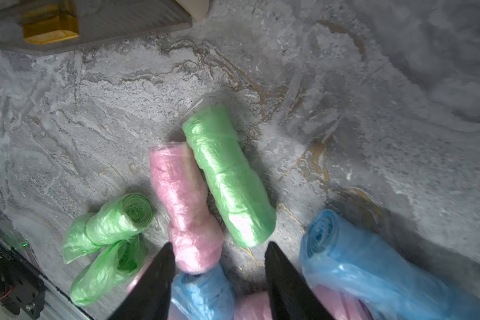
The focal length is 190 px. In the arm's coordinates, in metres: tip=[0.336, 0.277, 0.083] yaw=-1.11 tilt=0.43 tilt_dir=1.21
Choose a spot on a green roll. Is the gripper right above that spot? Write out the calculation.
Green roll: pixel (229, 175)
Spot straight below the gripper: (241, 211)
Offset right in the picture ≈ -0.009 m
Offset up in the picture ≈ 0.024 m
Picture right, in the arm's axes = (cos(yaw), sin(yaw)) = (cos(-1.11), sin(-1.11)) = (0.445, -0.896)
Picture up, in the arm's axes = (-sin(yaw), cos(yaw)) = (0.896, 0.445)
Move = offset right × picture right + offset up × picture up = -0.009 × (0.445, -0.896) + 0.024 × (0.896, 0.445) = (0.017, 0.019) m
Goal = tip + move = (0.336, 0.277) + (0.017, 0.019) = (0.353, 0.296) m
Length of the move = √(0.017² + 0.019²) = 0.025 m
Lined up (within 0.02 m)? 0.025 ≥ 0.02, so no
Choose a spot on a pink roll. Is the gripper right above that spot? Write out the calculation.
Pink roll: pixel (187, 208)
Spot straight below the gripper: (241, 211)
Offset right in the picture ≈ -0.046 m
Offset up in the picture ≈ -0.006 m
Picture right, in the arm's axes = (cos(yaw), sin(yaw)) = (cos(-1.11), sin(-1.11)) = (0.445, -0.896)
Picture up, in the arm's axes = (-sin(yaw), cos(yaw)) = (0.896, 0.445)
Move = offset right × picture right + offset up × picture up = -0.046 × (0.445, -0.896) + (-0.006) × (0.896, 0.445) = (-0.026, 0.039) m
Goal = tip + move = (0.336, 0.277) + (-0.026, 0.039) = (0.310, 0.316) m
Length of the move = √((-0.026)² + 0.039²) = 0.047 m
Lined up (within 0.02 m)? 0.047 ≥ 0.02, so no
